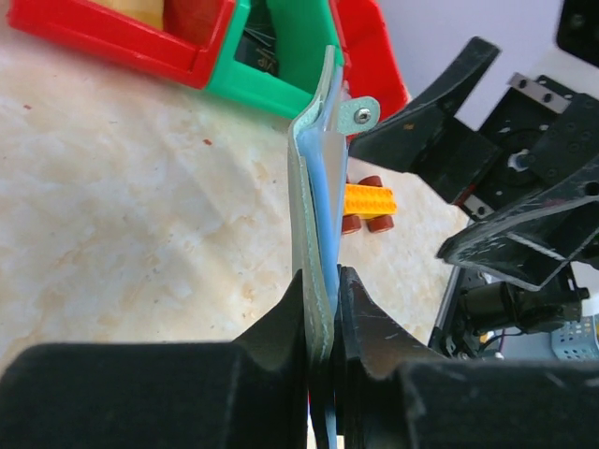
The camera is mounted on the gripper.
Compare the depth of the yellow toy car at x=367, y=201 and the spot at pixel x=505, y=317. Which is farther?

The spot at pixel x=505, y=317

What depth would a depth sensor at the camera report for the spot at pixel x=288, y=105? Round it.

Approximately 0.37 m

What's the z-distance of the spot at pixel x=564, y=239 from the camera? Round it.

Approximately 0.21 m

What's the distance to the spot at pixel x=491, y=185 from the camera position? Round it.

Approximately 0.27 m

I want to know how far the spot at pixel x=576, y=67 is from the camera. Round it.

Approximately 0.23 m

